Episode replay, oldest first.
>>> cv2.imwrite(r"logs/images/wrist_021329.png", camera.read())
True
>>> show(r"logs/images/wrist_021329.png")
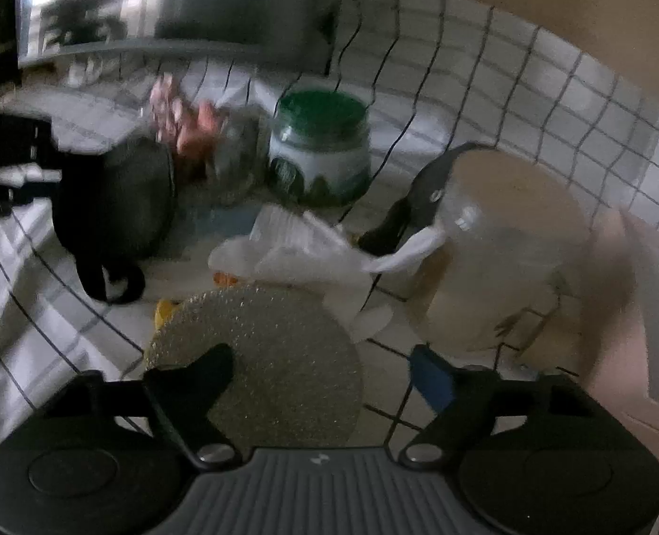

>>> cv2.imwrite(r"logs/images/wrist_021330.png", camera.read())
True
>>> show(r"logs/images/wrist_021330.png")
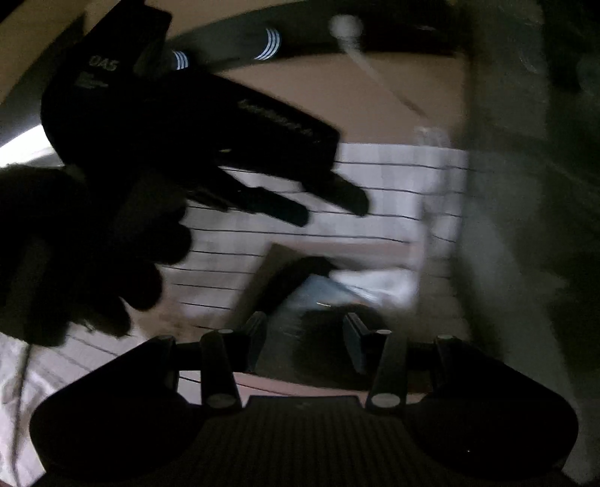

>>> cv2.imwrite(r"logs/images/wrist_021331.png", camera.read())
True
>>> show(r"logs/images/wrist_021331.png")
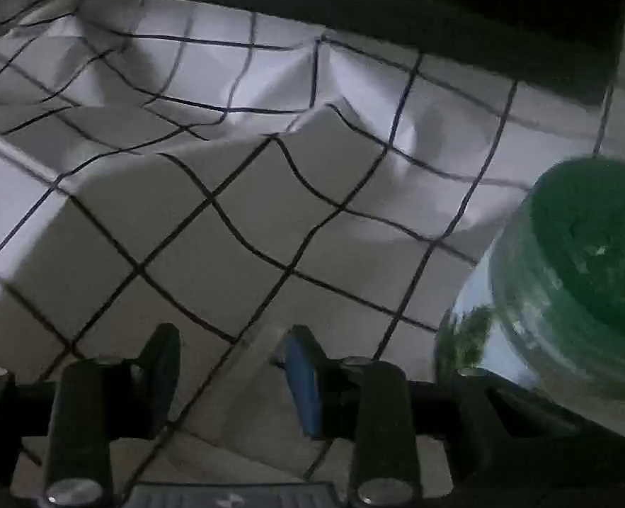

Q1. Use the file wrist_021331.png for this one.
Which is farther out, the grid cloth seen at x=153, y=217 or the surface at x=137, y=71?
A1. surface at x=137, y=71

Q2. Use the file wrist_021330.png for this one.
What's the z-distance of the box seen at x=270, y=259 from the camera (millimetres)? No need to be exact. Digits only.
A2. 356

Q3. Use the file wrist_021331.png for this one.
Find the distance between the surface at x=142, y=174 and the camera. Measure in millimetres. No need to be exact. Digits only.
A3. 189

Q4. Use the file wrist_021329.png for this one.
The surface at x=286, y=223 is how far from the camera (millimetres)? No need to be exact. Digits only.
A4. 241

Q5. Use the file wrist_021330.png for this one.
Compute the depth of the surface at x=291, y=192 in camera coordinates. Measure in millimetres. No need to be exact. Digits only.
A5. 429

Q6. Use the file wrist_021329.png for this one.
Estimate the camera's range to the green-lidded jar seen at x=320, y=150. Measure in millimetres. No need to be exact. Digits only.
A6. 225

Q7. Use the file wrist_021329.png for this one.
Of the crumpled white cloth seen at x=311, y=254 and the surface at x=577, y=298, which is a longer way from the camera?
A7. surface at x=577, y=298

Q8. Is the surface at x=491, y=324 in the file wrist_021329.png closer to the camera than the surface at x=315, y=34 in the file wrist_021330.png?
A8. yes

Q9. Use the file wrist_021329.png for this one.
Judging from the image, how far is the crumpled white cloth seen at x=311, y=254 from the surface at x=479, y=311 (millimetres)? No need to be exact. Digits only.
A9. 94

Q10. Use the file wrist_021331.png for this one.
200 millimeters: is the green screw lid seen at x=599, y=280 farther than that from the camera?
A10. no

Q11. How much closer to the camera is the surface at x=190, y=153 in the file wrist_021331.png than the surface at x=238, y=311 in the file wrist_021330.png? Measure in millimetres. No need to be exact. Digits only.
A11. 85

